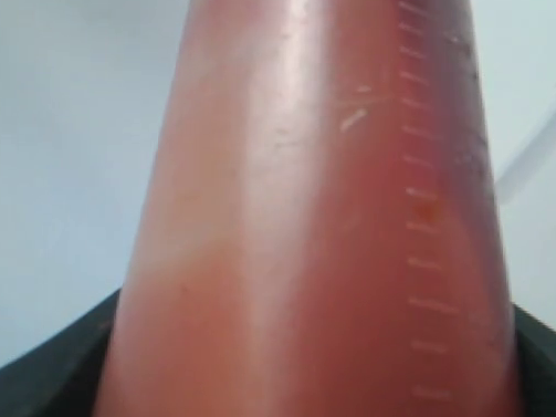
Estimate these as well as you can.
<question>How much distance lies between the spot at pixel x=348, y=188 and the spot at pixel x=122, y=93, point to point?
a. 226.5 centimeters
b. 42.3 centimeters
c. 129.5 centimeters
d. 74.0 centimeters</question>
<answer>b. 42.3 centimeters</answer>
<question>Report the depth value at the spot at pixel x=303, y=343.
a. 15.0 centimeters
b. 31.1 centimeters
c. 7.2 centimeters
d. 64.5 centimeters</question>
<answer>c. 7.2 centimeters</answer>
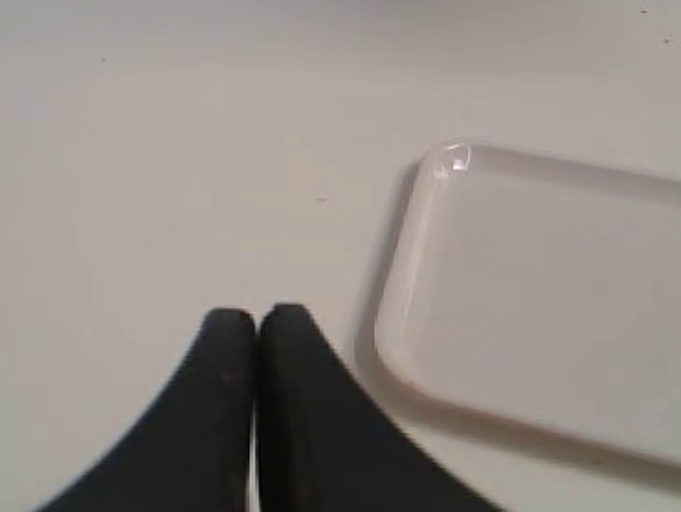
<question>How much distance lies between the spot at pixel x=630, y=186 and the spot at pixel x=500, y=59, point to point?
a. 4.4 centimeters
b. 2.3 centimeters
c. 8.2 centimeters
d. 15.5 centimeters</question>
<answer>d. 15.5 centimeters</answer>
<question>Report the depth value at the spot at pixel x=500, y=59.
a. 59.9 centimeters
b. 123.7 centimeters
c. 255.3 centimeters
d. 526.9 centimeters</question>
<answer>a. 59.9 centimeters</answer>
